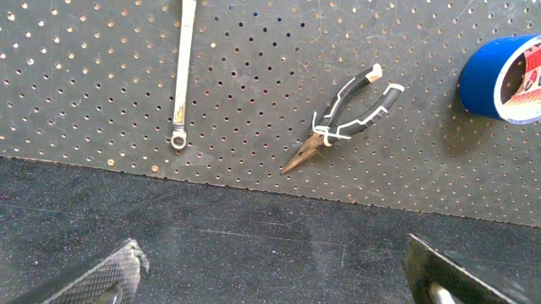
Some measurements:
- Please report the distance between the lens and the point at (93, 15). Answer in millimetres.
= 270
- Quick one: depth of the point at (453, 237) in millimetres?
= 365
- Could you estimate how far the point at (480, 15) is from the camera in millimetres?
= 300
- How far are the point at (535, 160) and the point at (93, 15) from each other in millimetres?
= 577
